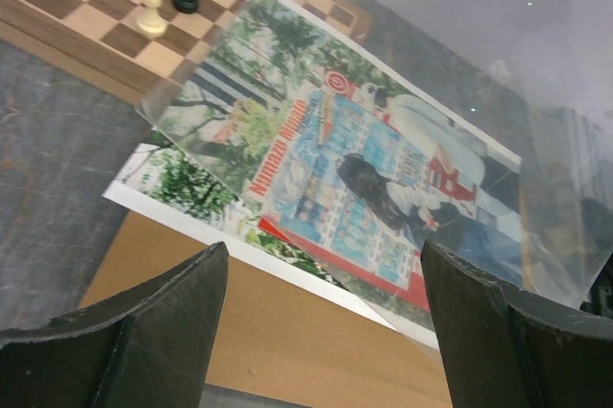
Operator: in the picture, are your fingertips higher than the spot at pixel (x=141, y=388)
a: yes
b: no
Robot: a: yes
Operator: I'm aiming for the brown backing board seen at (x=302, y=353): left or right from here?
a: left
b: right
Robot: a: left
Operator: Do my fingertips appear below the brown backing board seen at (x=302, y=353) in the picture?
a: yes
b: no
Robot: b: no
